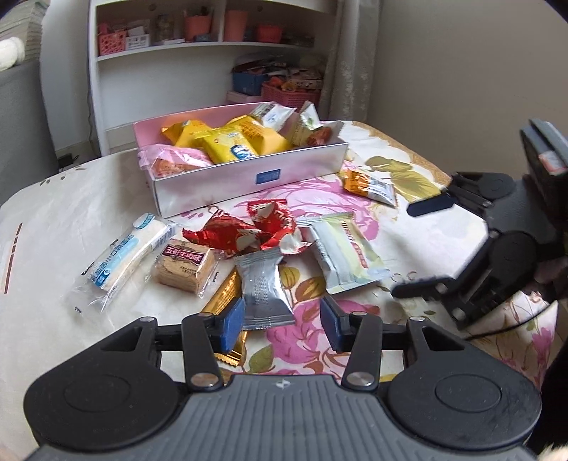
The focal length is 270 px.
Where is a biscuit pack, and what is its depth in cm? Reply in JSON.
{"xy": [184, 264], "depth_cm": 19.0}
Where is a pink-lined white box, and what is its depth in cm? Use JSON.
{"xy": [248, 185], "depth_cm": 28.1}
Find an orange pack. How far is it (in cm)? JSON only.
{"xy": [368, 182], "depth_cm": 32.7}
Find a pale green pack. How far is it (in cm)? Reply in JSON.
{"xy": [345, 256], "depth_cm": 22.2}
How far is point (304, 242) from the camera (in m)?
0.24
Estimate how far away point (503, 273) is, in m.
0.13
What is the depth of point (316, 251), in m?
0.23
